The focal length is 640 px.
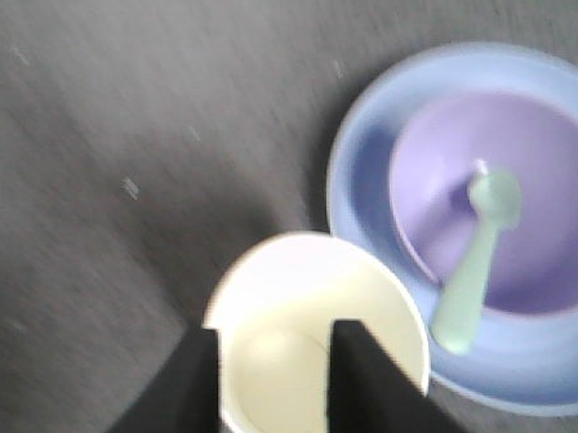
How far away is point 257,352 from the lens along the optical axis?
31.5cm

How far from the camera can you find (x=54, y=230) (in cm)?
38.1

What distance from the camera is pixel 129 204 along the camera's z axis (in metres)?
0.391

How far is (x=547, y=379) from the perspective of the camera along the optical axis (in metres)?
0.369

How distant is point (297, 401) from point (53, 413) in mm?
138

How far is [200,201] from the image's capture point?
395mm

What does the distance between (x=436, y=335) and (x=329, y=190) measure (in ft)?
0.345

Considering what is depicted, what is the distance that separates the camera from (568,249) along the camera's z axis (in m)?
0.371

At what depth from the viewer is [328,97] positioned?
0.430m

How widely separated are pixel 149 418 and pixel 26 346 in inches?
11.94

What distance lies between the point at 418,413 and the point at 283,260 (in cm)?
19.8

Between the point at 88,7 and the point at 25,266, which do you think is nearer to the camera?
the point at 25,266

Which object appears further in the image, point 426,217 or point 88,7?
point 88,7

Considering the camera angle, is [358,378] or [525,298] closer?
[358,378]

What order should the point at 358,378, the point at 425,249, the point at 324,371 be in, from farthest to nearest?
1. the point at 425,249
2. the point at 324,371
3. the point at 358,378

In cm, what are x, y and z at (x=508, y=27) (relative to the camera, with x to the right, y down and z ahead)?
(16.0, -13.8, 47.1)

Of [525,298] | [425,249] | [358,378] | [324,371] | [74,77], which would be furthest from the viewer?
[74,77]

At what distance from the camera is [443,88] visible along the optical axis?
1.387 feet

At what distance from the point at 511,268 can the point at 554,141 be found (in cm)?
8.2

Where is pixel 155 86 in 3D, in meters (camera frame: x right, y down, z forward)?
(-0.089, -0.086, 0.420)

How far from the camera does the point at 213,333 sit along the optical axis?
0.362 ft

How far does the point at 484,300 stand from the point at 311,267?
0.384ft

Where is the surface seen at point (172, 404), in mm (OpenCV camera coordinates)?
(-16, 26, 87)
